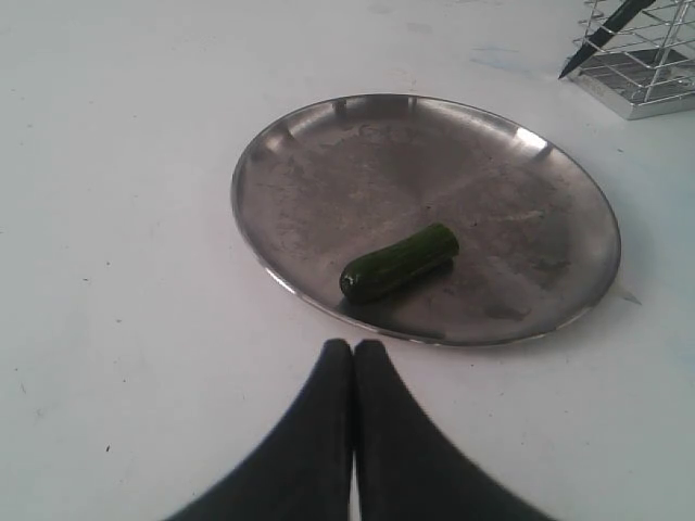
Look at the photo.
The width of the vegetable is 2.7 centimeters.
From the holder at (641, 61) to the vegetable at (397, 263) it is 45.5 centimeters.
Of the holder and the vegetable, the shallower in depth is the vegetable.
